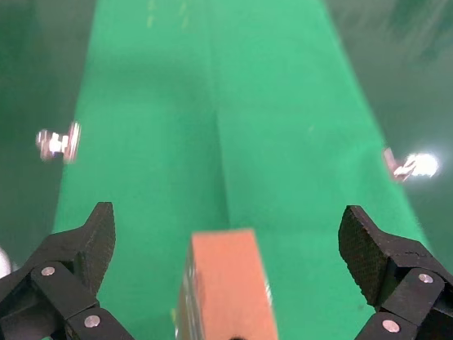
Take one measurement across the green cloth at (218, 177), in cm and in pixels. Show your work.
Real span: about 55.3 cm
Edges: (64, 177), (389, 179)
Apparent span = sqrt((389 - 64)^2 + (179 - 177)^2) = 325 px
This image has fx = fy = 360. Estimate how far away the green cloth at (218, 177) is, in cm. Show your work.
Depth = focal length * real span / apparent span = 360 * 55.3 / 325 = 61.3 cm
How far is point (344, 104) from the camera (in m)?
0.713
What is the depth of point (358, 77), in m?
0.756
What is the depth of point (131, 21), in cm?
79.7
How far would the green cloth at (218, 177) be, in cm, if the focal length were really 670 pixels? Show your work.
Depth = focal length * real span / apparent span = 670 * 55.3 / 325 = 114.0 cm
